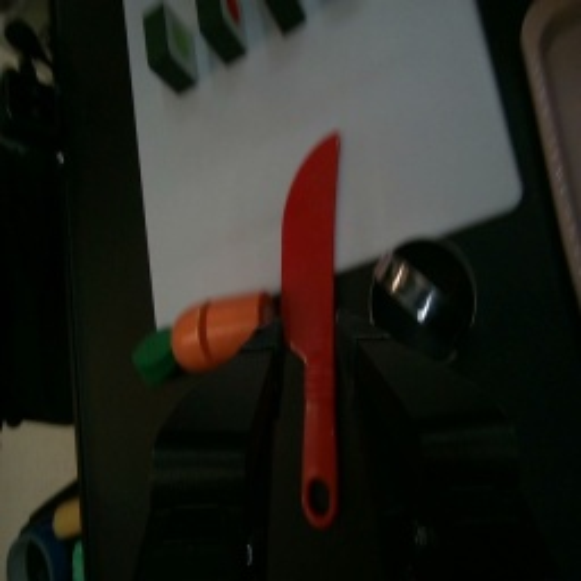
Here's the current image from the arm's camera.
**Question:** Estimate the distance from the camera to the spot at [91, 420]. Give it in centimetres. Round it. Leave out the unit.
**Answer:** 31

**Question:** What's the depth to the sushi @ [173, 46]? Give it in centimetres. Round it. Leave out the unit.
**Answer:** 26

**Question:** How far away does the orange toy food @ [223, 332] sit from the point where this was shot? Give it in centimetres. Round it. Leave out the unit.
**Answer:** 23

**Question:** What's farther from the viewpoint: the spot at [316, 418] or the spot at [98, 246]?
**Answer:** spot at [98, 246]

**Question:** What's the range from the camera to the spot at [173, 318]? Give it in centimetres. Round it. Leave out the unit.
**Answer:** 28

